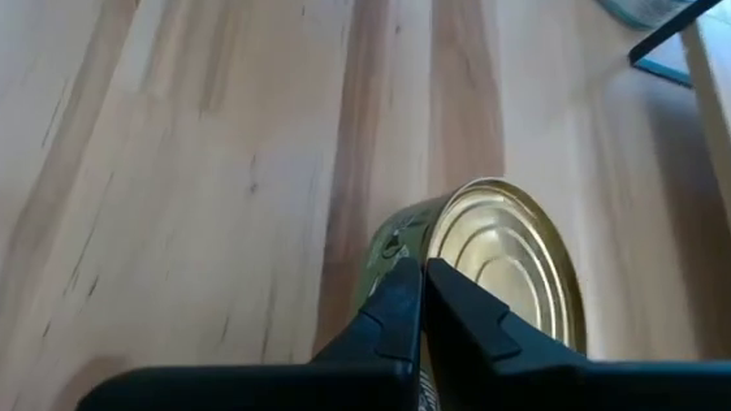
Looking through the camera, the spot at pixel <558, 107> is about 239 millimetres away.
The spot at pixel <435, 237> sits 122 millimetres from the camera.
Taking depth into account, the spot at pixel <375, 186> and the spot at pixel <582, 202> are 119 millimetres apart.
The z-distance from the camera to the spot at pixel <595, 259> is 212 millimetres.
